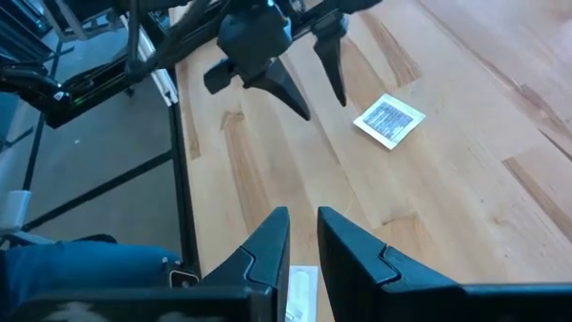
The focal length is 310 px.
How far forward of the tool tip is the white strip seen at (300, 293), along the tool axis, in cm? Something like 13.5 cm.
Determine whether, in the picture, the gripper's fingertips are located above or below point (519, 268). The gripper's fingertips appear above point (519, 268) in the picture.
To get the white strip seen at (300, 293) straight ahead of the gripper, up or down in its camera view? Move the hand down.
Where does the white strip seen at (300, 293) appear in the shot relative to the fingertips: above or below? In the shot, the white strip seen at (300, 293) is below the fingertips.
